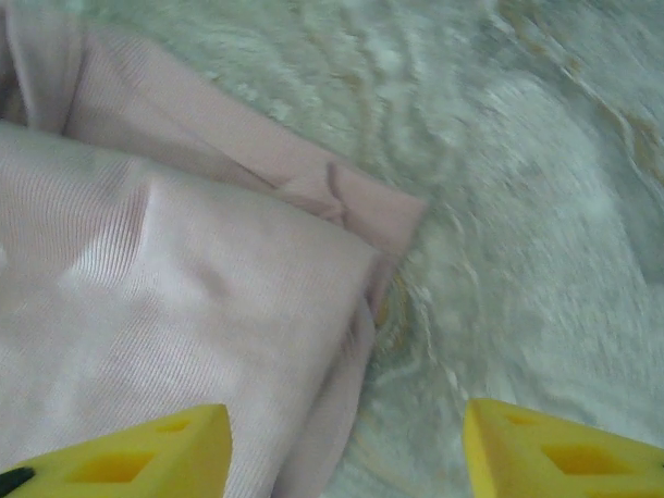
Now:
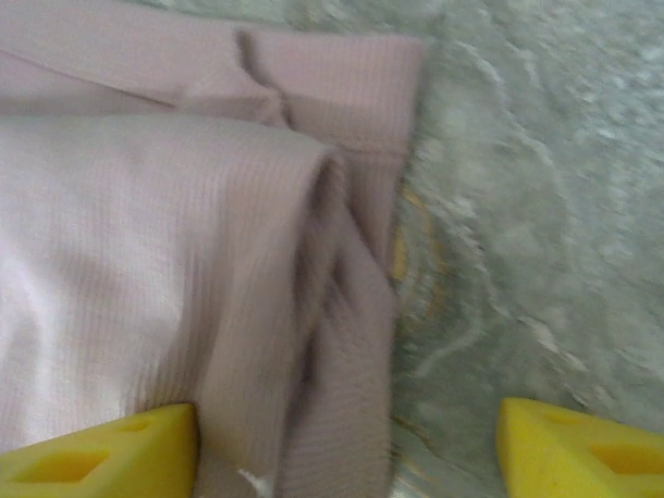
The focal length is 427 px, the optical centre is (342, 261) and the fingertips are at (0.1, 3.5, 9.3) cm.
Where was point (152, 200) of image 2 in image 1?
[272, 254]
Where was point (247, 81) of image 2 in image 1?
[328, 194]
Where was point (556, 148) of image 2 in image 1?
[481, 276]
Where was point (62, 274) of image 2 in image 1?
[198, 276]
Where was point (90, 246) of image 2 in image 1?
[223, 266]
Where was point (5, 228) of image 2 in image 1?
[168, 239]
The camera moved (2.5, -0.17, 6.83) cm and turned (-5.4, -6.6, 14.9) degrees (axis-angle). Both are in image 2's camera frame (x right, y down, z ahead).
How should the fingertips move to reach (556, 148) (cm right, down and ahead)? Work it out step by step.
Match in image 1: (481, 276)
Lens distortion: small
Corrected for the turn = (481, 276) rotated by (5.4, 6.6, -14.9) degrees = (532, 191)
Parallax in y = 191 − 148 = 43 px
Pixels from centre = 191 − 261 = -70 px
Depth = (focal length × move down − pixels from centre × move ahead) / parallax = (427 × (-0.17) − (-70) × 6.83) / 43 = (-72.59 − (-478.1)) / 43 = 405.51 / 43 = 9.4 cm
Right of the camera = (x − centre x) × depth / focal length = (556 − 342) × 9.4 / 427 = 4.7 cm
Down from the camera = (y − centre y) × depth / focal length = (148 − 261) × 9.4 / 427 = -2.5 cm
From the fingertips = (right, down, depth) − fingertips = (4.7, -2.5, 9.4) − (0.1, 3.5, 9.3) = (4.6, -6.0, 0.1) cm
Between the fingers? no
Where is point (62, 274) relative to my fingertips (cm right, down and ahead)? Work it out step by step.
Match in image 1: (198, 276)
Lens distortion: small
Corrected for the turn = (198, 276) rotated by (5.4, 6.6, -14.9) degrees = (254, 265)
Parallax in x = 254 − 62 = 192 px
Pixels from centre = 254 − 342 = -88 px
Depth = (focal length × move right − pixels from centre × move ahead) / parallax = (427 × 2.5 − (-88) × 6.83) / 192 = (1067.5 − (-601.04)) / 192 = 1668.54 / 192 = 8.7 cm
Right of the camera = (x − centre x) × depth / focal length = (62 − 342) × 8.7 / 427 = -5.7 cm
Down from the camera = (y − centre y) × depth / focal length = (274 − 261) × 8.7 / 427 = 0.3 cm
From the fingertips = (right, down, depth) − fingertips = (-5.7, 0.3, 8.7) − (0.1, 3.5, 9.3) = (-5.8, -3.2, -0.6) cm
Between the fingers? no
